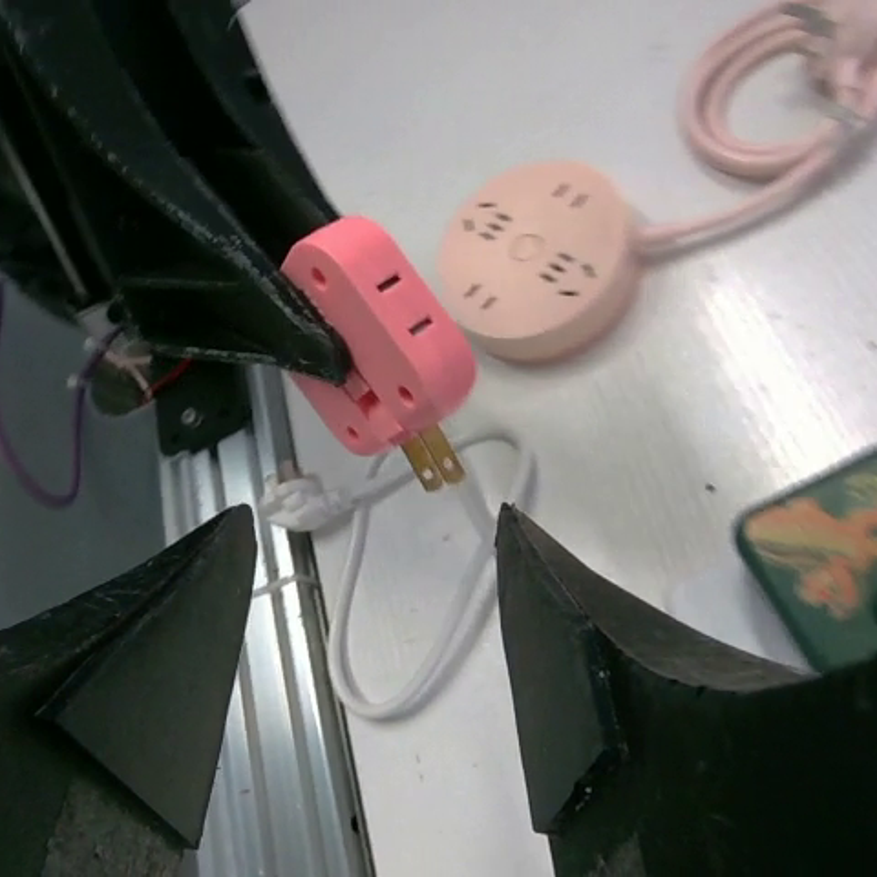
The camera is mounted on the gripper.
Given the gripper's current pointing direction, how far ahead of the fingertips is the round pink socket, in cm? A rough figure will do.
Roughly 21cm.
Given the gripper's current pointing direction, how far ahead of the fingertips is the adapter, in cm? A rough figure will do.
Roughly 4cm.
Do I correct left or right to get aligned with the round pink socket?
Right.
